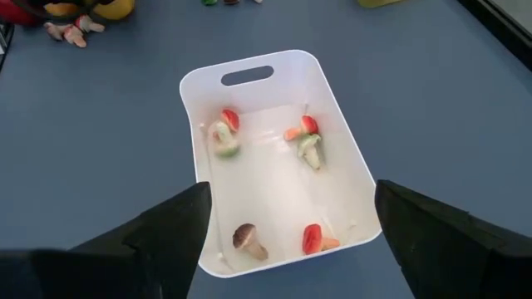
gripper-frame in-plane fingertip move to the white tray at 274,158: left: 0.001 m; down: 0.060 m
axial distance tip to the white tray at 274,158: 0.184 m
